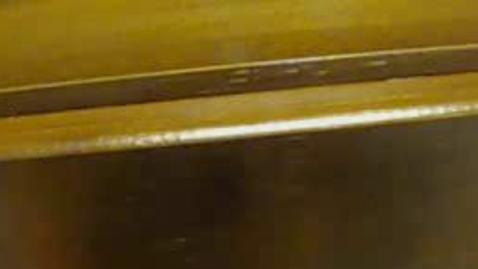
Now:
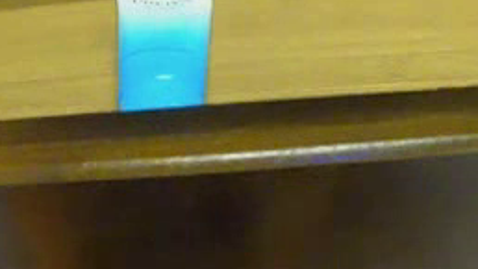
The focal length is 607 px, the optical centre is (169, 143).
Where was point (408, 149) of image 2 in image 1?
moved
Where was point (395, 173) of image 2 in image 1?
on the gripper
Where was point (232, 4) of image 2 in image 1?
out of view
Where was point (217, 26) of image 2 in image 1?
out of view
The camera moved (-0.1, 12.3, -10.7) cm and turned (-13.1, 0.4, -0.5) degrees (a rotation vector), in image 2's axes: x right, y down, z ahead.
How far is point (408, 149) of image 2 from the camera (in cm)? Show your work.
Same point in image 1: it moved, so can't triangulate
Depth by eye ≈ 9.3 cm
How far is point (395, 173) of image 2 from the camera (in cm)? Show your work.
Same point in image 1: it moves with the camera, so can't triangulate
Depth by eye ≈ 9.7 cm
